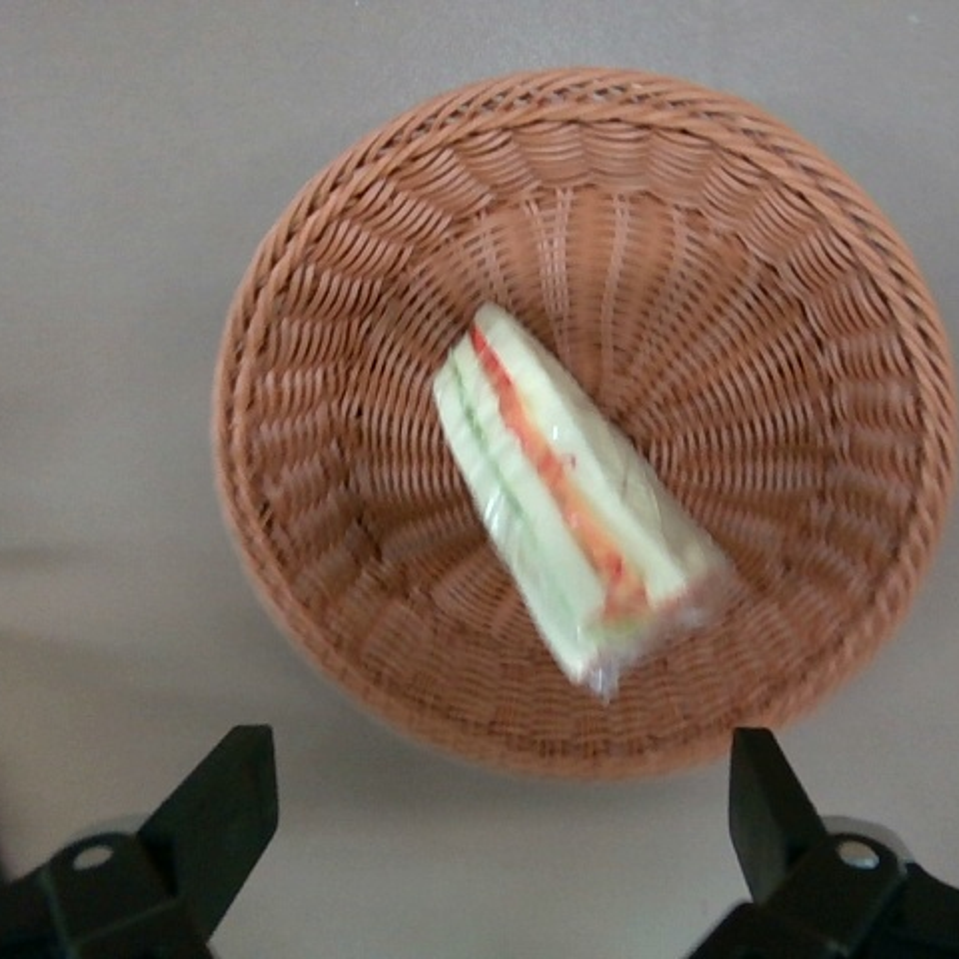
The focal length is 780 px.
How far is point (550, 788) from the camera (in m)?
0.43
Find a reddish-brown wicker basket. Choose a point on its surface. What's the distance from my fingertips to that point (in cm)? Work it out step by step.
Where the fingertips would meet: pixel (509, 738), depth: about 16.3 cm
Reddish-brown wicker basket: pixel (710, 274), depth: about 31.7 cm
Forward = object depth - fingertip depth = 31.7 - 16.3 = 15.4 cm
Right of the fingertips: about 7.1 cm
Down from the fingertips: about -14.1 cm
Total distance = sqrt(forward^2 + right^2 + down^2) = sqrt(15.4^2 + 7.1^2 + (-14.1)^2) = 22.1 cm
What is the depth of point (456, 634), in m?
0.38
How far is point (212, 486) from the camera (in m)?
0.38
